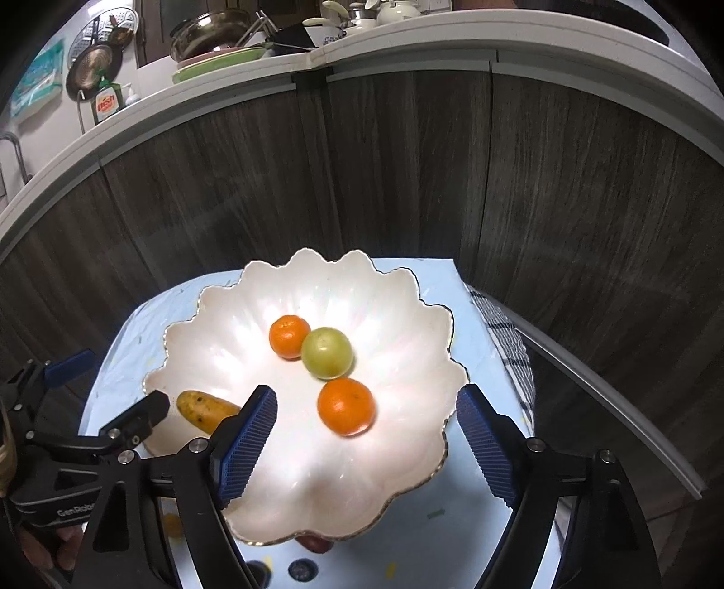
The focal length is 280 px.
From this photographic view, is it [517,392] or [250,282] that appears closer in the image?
[517,392]

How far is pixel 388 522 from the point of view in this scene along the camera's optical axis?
16.9 cm

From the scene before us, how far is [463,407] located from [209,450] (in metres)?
0.09

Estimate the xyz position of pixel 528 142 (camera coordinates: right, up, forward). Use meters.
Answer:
(0.170, 0.177, 0.215)

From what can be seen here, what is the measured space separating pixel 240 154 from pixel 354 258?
354mm

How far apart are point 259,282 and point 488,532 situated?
0.33 meters

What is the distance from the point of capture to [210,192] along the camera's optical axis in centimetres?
43.3

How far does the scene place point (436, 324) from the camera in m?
0.23

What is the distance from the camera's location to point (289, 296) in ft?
1.02

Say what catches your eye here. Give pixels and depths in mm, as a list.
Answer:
- orange [346, 407]: 203 mm

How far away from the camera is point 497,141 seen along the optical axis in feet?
0.80

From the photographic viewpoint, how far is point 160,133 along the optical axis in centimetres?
30.4

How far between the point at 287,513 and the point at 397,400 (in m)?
0.13

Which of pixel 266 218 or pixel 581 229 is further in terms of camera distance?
pixel 266 218

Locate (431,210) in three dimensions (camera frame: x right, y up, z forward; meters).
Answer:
(0.099, 0.155, 0.397)

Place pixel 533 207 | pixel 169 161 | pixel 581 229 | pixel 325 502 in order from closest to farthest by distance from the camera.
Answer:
pixel 325 502
pixel 581 229
pixel 533 207
pixel 169 161

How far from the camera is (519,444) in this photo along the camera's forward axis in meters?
0.07

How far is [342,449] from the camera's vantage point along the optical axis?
212 millimetres
